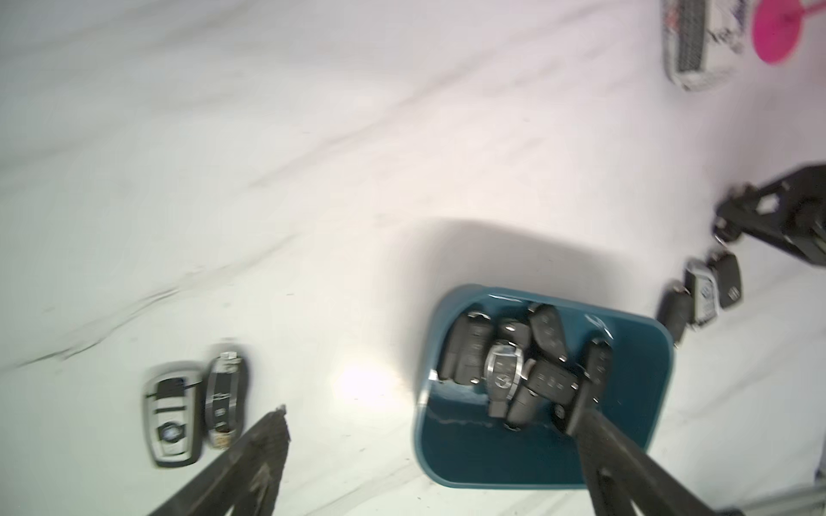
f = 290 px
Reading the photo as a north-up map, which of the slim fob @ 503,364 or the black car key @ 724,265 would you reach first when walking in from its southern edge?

the slim fob

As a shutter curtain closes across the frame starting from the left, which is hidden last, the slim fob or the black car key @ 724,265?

the black car key

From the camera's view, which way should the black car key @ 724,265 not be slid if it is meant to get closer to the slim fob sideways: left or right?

right

